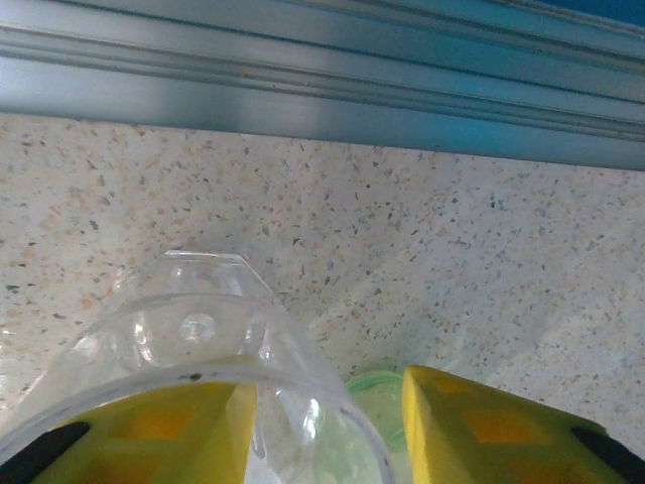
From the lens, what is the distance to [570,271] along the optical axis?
0.667 ft

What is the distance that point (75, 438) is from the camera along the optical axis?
60 mm

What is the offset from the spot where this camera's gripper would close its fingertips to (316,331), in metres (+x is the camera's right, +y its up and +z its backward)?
(-0.004, -0.005, -0.078)

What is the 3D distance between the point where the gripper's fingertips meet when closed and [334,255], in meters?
0.075

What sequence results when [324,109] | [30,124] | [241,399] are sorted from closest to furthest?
[241,399] < [30,124] < [324,109]

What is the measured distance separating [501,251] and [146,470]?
172mm

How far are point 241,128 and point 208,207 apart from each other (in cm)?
3.1

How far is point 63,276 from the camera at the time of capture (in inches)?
5.36

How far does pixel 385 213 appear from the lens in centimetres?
16.3

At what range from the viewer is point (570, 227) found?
194mm

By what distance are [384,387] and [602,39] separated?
19.1 centimetres

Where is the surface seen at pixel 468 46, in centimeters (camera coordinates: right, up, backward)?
(6.1, 8.1, -16.2)

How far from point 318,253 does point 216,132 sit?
6.1 centimetres

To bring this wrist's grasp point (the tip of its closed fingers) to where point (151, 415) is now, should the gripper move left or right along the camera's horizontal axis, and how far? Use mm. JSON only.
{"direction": "left", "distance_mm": 32}

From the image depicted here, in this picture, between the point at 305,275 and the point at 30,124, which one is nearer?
the point at 30,124

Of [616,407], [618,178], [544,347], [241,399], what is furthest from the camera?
[616,407]

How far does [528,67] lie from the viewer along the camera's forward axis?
0.170 meters

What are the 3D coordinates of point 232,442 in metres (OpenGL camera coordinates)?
(-0.017, -0.038, -0.073)

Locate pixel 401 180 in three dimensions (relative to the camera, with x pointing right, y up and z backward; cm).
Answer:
(3.2, 2.5, -16.1)

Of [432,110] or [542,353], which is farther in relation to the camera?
[542,353]

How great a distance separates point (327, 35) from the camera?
0.481 ft

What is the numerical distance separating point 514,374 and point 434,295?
0.078 m

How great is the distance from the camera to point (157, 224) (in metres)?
0.139

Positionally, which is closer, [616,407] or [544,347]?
[544,347]

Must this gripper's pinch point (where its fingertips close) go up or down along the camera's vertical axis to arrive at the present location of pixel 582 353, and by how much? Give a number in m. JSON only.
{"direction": "down", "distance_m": 0.031}

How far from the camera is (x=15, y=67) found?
12.2cm

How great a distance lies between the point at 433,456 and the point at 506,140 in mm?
149
